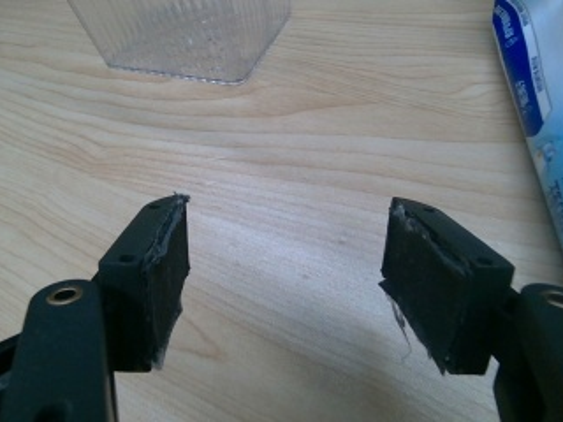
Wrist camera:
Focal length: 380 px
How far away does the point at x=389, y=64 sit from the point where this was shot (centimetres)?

20.3cm

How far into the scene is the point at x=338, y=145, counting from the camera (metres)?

0.175m

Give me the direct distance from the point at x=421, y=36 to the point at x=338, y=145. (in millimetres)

92mm

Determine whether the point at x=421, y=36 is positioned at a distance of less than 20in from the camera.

Yes

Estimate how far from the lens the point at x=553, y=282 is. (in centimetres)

13.1cm

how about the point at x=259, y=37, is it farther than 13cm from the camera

Yes

